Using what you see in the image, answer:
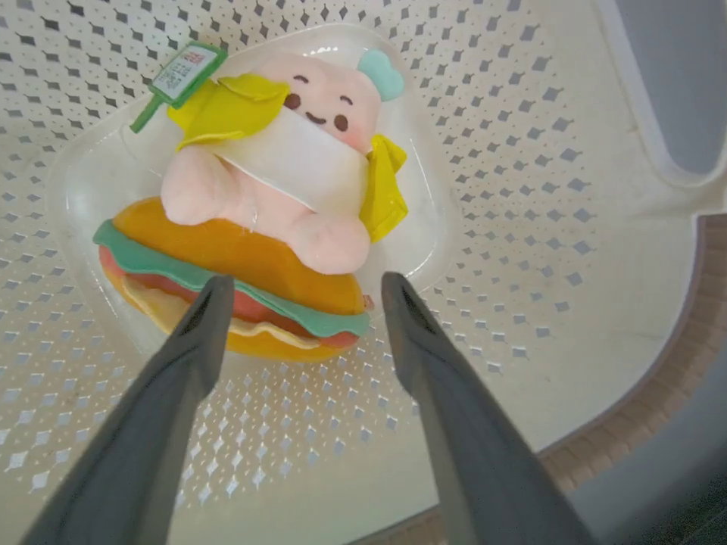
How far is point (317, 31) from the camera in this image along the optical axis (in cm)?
21.3

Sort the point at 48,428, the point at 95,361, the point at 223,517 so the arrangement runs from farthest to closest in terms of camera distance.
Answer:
the point at 95,361 → the point at 48,428 → the point at 223,517

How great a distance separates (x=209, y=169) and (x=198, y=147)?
1.3 centimetres

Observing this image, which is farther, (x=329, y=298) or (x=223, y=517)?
(x=329, y=298)

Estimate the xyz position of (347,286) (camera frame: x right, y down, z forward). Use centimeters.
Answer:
(-0.9, 0.8, 19.3)

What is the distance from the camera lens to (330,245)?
17.2 centimetres

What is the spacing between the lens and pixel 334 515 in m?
0.129

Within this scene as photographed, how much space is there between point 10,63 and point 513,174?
0.791 ft

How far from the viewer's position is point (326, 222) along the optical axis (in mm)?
173

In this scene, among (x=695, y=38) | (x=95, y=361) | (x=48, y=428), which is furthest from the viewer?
(x=695, y=38)

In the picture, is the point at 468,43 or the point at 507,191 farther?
the point at 507,191

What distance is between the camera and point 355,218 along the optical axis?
0.590ft

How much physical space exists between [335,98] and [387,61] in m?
0.052

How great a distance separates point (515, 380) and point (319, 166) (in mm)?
125

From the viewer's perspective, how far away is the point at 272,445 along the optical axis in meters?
0.172

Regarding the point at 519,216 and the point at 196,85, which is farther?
the point at 519,216

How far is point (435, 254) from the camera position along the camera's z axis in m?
0.252

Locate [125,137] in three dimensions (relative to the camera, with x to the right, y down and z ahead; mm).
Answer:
(-154, -87, 217)

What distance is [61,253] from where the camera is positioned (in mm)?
211

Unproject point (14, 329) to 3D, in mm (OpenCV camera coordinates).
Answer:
(-183, 31, 169)

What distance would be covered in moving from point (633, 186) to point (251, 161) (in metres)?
0.147

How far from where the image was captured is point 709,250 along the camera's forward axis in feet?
0.384

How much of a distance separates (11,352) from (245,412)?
4.87 inches
